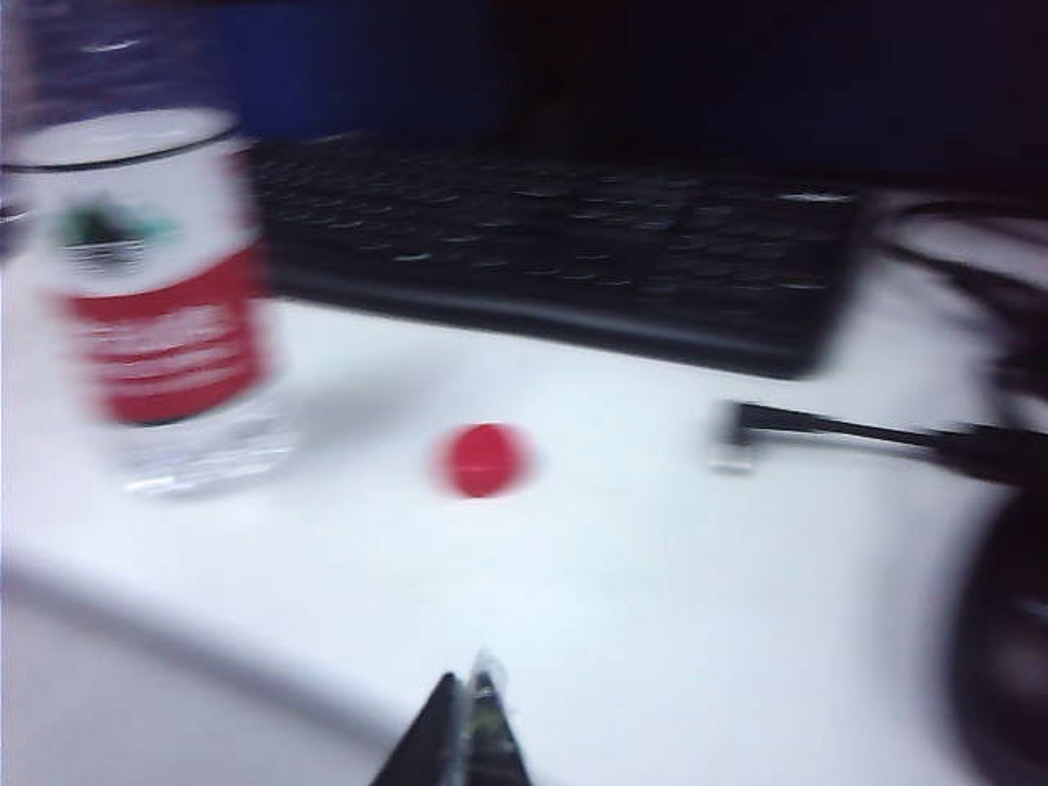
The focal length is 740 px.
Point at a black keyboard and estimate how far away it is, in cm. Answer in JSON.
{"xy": [718, 271], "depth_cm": 35.3}
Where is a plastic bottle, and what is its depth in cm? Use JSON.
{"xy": [125, 156], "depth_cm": 21.1}
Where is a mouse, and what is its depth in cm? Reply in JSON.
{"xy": [999, 637], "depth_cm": 17.8}
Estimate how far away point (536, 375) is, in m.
0.334
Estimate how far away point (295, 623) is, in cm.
22.8
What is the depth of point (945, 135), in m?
0.471
